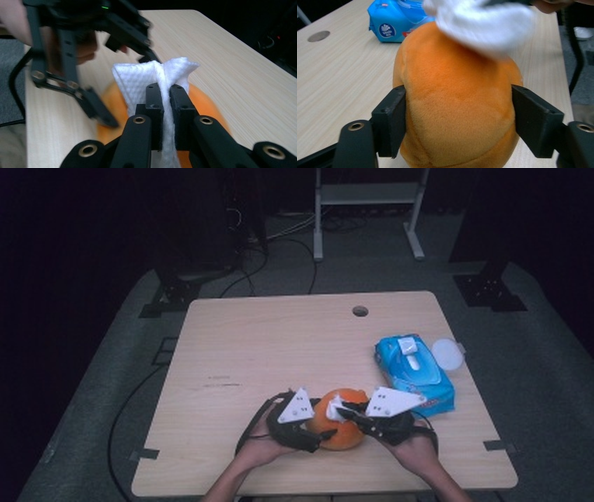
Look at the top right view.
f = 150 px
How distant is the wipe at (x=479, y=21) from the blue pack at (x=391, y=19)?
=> 9.9 inches
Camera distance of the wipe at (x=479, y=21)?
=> 2.3 inches
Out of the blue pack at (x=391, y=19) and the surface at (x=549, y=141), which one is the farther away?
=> the blue pack at (x=391, y=19)
